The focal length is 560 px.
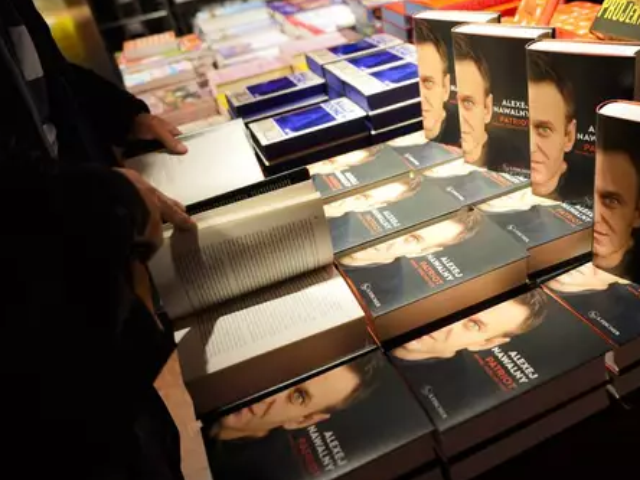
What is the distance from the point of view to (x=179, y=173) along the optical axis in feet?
4.84

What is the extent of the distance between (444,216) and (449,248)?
13cm

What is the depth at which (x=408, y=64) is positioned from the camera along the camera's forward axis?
173 centimetres

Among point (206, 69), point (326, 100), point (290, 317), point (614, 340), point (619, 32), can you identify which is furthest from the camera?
point (206, 69)

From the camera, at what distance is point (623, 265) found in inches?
38.7

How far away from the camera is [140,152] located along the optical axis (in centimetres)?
159

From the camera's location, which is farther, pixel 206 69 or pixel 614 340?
pixel 206 69

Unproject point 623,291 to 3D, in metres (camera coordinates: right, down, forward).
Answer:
(0.52, 0.09, 0.96)

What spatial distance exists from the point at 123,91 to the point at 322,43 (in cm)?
109

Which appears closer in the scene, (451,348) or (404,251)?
(451,348)

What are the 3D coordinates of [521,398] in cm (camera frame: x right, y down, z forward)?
(30, 24, 83)

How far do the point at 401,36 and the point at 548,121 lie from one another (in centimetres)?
110

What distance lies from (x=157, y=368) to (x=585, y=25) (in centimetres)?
142

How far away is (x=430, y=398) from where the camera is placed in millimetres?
842

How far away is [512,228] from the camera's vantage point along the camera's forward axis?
1.13 meters

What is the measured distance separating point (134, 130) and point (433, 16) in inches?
32.5

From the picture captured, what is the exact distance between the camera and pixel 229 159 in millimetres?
1507

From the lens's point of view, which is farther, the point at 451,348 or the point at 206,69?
the point at 206,69

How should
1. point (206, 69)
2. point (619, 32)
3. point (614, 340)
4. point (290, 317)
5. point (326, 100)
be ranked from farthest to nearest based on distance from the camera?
point (206, 69), point (326, 100), point (619, 32), point (290, 317), point (614, 340)

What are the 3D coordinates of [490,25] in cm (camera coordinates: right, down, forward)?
(39, -49, 127)

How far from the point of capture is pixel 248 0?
320cm

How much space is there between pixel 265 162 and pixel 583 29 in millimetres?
913

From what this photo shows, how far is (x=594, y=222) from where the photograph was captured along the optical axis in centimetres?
101
